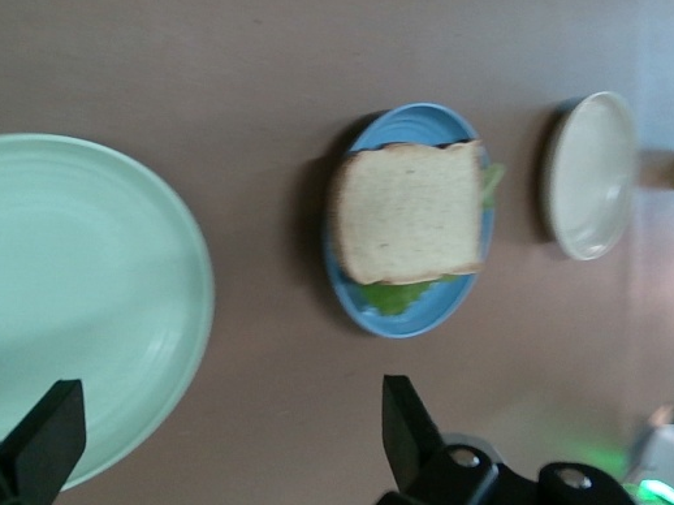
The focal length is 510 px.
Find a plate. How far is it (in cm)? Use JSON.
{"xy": [20, 263], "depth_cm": 27.7}
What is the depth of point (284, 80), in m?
0.368
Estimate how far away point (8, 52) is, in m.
0.269
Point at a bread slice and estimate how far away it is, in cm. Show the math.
Pixel: (404, 211)
Opposite edges: (404, 143), (408, 282)
Size in pixels = √((408 - 404)² + (282 - 143)²) = 139 px
Real size ≈ 10.5 cm
Depth = focal length × real size / size in pixels = 510 × 10.5 / 139 = 38.5 cm
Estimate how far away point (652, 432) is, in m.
0.854
